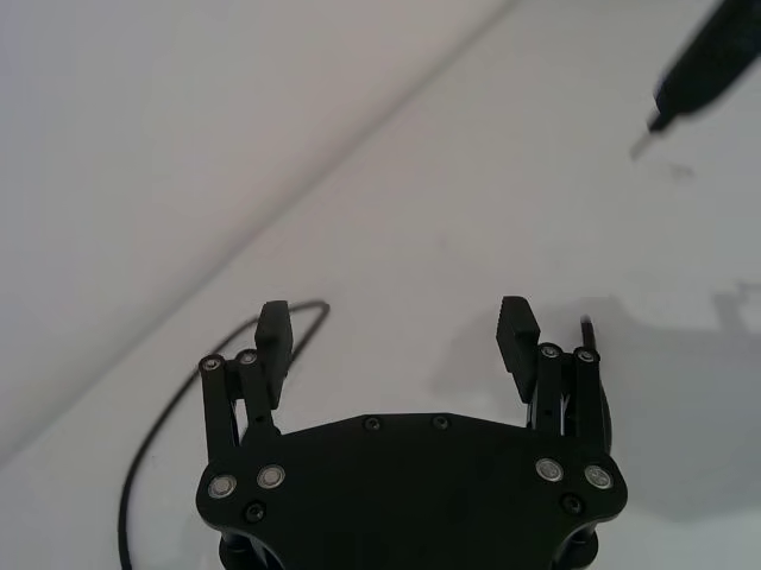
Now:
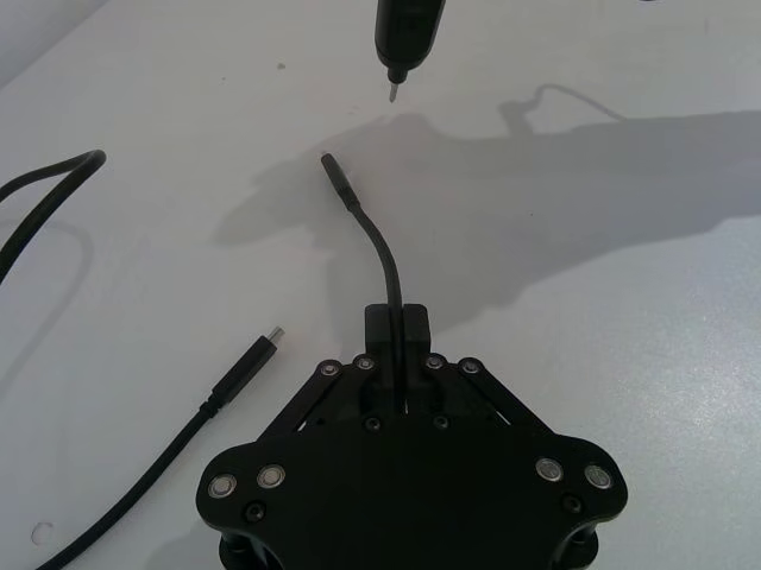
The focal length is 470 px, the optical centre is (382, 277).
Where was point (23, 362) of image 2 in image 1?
hidden
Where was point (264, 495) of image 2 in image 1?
on the gripper
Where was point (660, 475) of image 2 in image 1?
out of view
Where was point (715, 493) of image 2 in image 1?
out of view
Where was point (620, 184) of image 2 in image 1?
out of view
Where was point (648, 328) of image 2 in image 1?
out of view
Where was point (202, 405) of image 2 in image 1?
out of view
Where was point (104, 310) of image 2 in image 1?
hidden
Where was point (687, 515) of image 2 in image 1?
out of view
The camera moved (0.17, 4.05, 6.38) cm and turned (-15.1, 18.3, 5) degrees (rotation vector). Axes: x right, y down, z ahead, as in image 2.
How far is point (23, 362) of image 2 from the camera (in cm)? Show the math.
Match in image 1: hidden, so can't triangulate
Depth ≈ 17.4 cm
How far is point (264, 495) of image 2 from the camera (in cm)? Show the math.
Match in image 1: it moves with the camera, so can't triangulate
Depth ≈ 9.3 cm
